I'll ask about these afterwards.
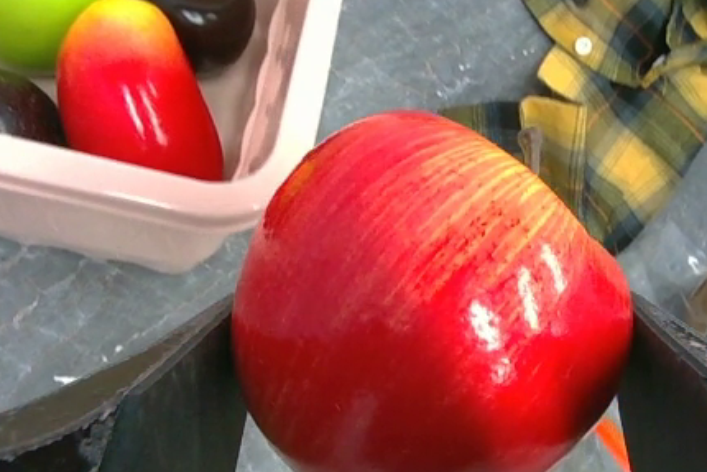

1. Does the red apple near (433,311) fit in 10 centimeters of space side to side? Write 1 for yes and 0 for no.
1
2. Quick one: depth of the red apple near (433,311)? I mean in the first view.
around 10.3 centimeters
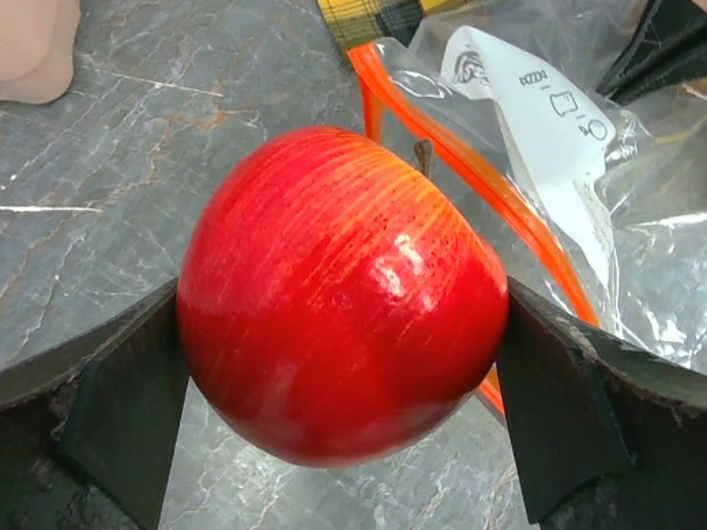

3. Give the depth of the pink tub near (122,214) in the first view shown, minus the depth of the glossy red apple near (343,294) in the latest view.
9.0 centimeters
